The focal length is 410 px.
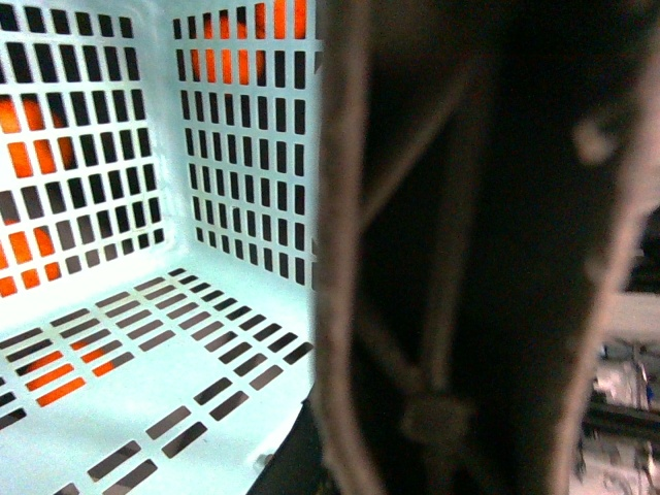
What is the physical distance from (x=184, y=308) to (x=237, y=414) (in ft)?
0.360

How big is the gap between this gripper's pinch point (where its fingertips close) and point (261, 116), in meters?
0.206

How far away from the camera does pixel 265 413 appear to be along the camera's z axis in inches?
8.69

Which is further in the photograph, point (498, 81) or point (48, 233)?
point (48, 233)

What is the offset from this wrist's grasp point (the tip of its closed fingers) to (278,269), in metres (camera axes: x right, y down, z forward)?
(-0.047, -0.009, 0.208)

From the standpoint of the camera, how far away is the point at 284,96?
255mm

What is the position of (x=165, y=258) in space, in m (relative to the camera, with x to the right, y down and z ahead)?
(-0.130, 0.004, 0.326)

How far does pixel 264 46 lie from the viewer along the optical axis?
9.79 inches

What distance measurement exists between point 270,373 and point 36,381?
136 millimetres

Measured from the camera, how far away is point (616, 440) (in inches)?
3.13

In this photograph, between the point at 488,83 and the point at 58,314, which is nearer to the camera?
the point at 488,83

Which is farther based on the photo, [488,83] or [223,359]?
[223,359]

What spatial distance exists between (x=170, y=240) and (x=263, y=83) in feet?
0.489

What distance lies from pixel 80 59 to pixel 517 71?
0.271m

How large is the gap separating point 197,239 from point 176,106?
10.3 centimetres

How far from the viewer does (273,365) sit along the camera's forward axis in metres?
0.250

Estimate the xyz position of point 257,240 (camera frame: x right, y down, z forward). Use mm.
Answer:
(-54, -9, 309)

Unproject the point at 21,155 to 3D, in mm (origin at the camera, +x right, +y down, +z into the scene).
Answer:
(-188, -60, 249)

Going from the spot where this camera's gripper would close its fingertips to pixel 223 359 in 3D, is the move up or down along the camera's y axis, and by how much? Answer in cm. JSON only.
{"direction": "down", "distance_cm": 4.3}

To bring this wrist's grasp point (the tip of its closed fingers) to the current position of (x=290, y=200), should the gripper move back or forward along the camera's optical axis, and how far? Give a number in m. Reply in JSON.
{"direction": "forward", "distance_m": 0.180}

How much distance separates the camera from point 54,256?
0.903ft

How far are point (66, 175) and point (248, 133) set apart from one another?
0.398ft

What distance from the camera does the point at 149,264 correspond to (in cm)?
31.8

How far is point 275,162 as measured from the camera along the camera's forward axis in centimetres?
27.6

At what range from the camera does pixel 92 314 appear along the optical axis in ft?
0.915
